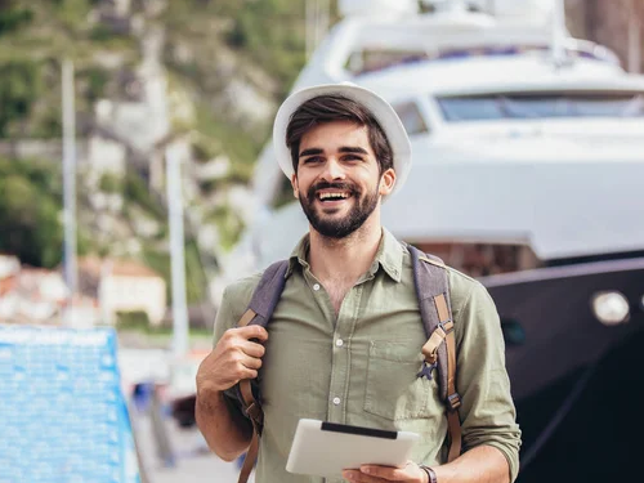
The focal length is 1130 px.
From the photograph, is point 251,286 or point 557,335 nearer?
point 251,286

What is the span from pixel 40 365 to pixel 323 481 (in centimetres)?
280

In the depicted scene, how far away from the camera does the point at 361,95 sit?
7.77 feet

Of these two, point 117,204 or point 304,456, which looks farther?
point 117,204

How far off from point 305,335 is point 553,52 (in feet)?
24.0

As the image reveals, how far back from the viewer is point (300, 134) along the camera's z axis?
2330 millimetres

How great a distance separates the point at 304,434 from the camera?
197 cm

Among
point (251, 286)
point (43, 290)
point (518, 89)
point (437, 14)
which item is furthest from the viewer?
point (43, 290)

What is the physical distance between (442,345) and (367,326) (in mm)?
155

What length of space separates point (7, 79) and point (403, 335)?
76.2 metres

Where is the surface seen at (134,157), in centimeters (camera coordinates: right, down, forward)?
(-1247, -557, 7567)

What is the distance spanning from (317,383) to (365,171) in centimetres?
43

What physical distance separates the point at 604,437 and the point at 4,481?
109 inches

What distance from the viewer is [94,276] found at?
224 ft

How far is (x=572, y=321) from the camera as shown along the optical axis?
562 cm

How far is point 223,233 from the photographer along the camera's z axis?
7716 cm

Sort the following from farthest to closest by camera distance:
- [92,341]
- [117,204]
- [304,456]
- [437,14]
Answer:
[117,204] → [437,14] → [92,341] → [304,456]

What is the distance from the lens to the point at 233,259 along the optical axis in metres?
16.6

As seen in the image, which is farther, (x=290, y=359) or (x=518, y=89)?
(x=518, y=89)

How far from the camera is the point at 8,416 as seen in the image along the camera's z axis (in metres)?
4.68

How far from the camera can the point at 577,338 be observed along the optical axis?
5583mm

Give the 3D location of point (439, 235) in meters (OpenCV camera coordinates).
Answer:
(0.72, -0.04, 6.90)

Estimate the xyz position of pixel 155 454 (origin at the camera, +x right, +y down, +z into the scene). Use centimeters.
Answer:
(-225, 287, 1534)
